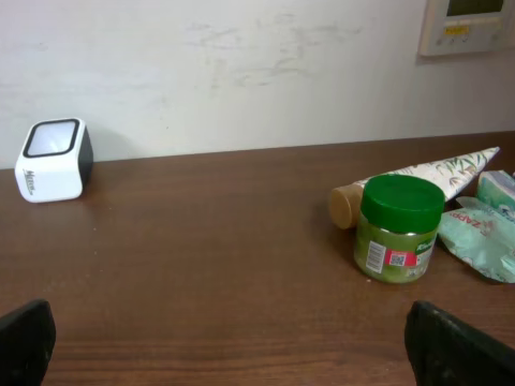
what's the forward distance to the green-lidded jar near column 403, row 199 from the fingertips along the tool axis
approx. 0.195 m
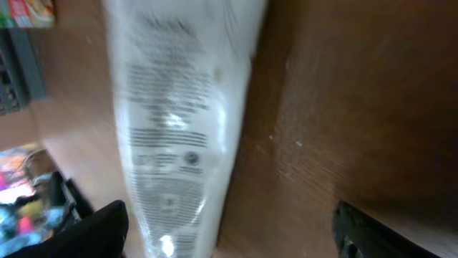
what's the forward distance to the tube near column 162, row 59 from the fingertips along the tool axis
approx. 0.051 m
